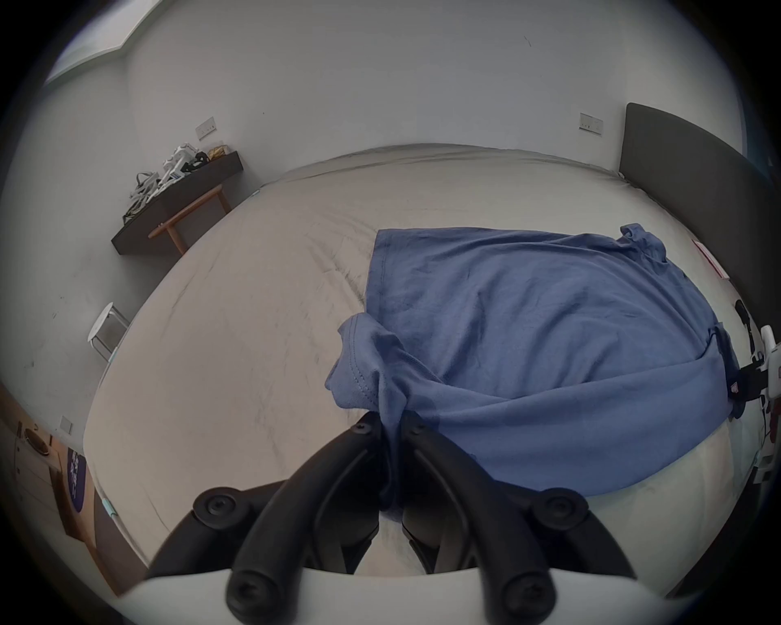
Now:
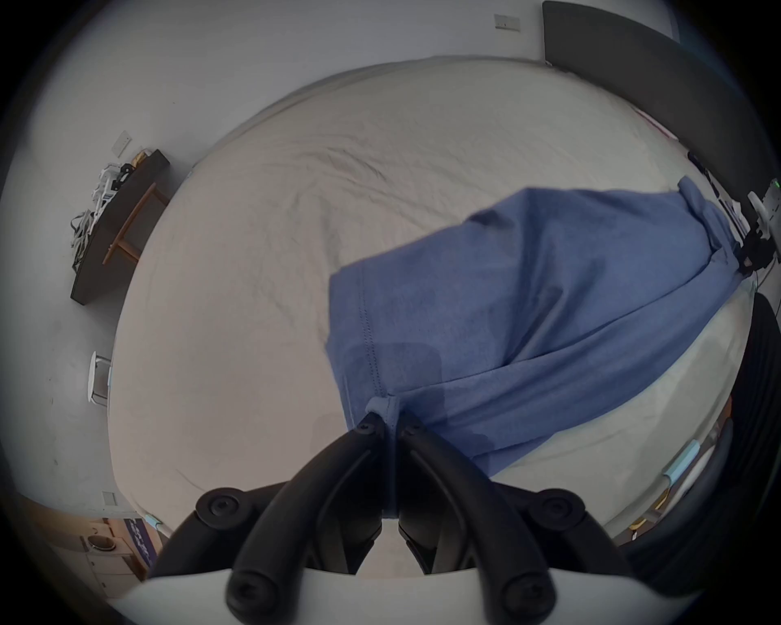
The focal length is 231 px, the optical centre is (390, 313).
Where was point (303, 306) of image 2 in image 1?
[295, 463]
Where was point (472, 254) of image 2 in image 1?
hidden
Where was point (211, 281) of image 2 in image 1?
[224, 365]
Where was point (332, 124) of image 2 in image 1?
[394, 221]
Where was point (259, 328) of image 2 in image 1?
[252, 456]
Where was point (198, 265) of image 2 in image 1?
[219, 332]
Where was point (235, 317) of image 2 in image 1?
[235, 427]
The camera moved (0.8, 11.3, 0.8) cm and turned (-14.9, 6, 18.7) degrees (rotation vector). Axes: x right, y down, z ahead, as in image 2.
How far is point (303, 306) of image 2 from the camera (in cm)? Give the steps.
In image 1: (295, 463)
Lens distortion: too large to triangulate
Depth ≈ 17.6 cm
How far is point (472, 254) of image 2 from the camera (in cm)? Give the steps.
In image 1: hidden, so can't triangulate
Depth ≈ 14.1 cm
